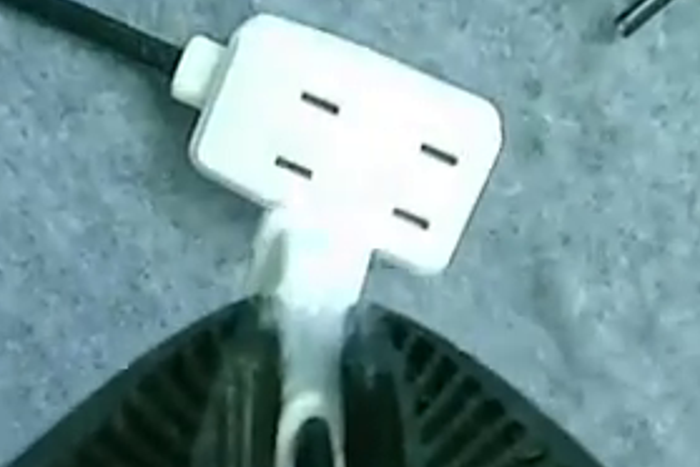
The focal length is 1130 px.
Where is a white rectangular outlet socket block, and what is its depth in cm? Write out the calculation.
Pixel: (314, 121)
Edges: (179, 68), (477, 196)
Span in pixels = √((477 − 179)² + (196 − 68)²) = 324 px
Actual span ≈ 5.5 cm
Depth = focal length × actual span / span in pixels = 1130 × 5.5 / 324 = 19.2 cm
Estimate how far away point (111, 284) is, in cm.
21.1
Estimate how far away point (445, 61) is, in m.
0.206
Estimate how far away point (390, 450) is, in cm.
11.3
